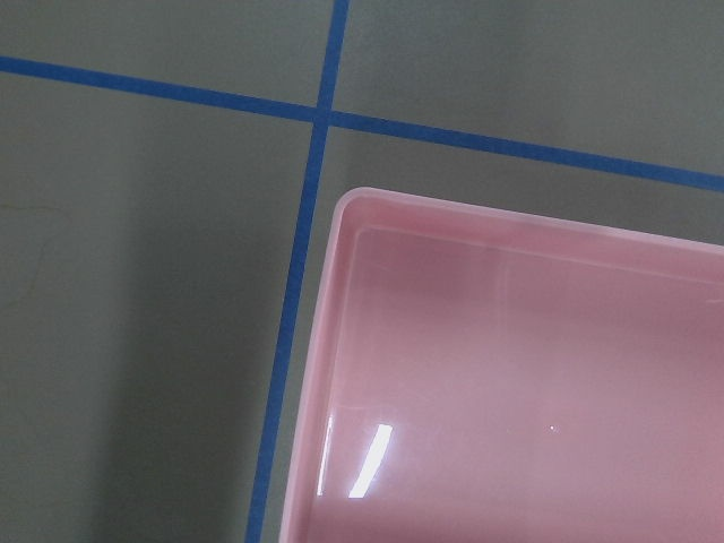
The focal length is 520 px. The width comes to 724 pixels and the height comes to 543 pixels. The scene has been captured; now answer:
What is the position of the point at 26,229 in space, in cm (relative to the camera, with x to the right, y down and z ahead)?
(-22.2, -2.7, 34.3)

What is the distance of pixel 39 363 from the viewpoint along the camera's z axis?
345mm

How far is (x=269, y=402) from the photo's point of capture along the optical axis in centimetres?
34.6

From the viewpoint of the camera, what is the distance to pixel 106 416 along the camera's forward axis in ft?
1.132

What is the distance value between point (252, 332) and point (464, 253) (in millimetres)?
148

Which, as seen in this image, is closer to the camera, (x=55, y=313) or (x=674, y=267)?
(x=674, y=267)

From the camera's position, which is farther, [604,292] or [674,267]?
[604,292]

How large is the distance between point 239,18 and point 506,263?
0.237 m

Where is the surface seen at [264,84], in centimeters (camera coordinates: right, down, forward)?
(-6.5, -12.2, 34.3)

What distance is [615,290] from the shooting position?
339mm

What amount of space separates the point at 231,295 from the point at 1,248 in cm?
15.5

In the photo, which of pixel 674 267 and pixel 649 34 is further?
pixel 649 34

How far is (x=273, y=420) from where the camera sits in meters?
0.346

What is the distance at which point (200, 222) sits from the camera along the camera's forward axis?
0.344m

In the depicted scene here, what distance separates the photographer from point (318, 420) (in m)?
0.333

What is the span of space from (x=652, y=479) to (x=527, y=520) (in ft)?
0.285

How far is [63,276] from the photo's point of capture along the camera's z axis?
0.344 metres

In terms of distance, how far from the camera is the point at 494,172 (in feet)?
1.131

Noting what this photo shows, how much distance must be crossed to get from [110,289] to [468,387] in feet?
0.801

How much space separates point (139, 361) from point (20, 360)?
79mm

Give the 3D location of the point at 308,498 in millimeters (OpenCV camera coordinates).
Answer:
(-36, 147, 337)
